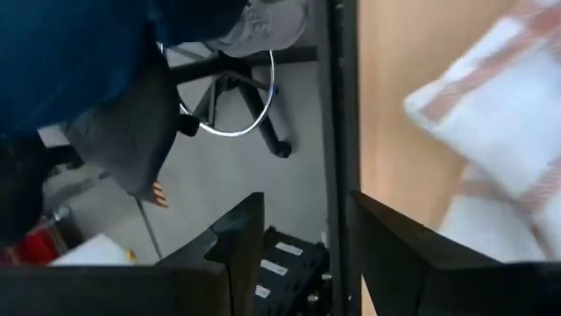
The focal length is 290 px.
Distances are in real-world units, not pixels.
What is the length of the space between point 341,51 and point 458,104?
0.054 meters

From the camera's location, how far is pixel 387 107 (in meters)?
0.122

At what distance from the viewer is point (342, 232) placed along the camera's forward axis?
0.169 m

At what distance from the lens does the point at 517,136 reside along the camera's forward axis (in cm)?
9.0

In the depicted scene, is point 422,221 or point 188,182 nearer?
point 422,221

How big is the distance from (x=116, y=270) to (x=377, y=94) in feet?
0.376

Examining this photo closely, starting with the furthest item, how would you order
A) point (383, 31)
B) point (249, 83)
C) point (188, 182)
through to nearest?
1. point (188, 182)
2. point (249, 83)
3. point (383, 31)

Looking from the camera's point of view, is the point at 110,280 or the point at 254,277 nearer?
the point at 110,280

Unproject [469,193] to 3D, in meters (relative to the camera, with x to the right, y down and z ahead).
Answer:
(0.078, 0.014, 0.115)

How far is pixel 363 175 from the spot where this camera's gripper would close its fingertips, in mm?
48

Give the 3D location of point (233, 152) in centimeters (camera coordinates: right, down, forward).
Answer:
(-19.3, -2.5, 122.4)

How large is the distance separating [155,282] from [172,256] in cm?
2.8

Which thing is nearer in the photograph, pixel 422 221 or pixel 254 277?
pixel 254 277

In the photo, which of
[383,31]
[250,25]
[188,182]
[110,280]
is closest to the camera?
[110,280]

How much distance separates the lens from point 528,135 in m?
0.089

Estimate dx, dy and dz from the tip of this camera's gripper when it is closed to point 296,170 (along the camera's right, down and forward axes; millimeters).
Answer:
(56, 28, 953)

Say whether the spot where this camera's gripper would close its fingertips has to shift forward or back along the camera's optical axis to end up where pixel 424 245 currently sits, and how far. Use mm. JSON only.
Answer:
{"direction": "back", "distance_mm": 45}

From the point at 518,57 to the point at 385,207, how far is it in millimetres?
61

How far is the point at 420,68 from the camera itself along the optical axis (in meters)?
0.108

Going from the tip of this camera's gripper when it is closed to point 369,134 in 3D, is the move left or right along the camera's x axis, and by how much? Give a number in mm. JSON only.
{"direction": "right", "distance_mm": 31}

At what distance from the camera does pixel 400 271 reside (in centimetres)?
6.9

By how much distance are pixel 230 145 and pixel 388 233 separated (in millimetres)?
1163

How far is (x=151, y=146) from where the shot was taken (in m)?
0.502

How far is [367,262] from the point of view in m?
0.087

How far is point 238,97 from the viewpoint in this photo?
39.43 inches

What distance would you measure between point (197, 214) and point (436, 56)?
5.508ft

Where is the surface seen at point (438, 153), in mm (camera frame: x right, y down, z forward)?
(67, -2, 118)
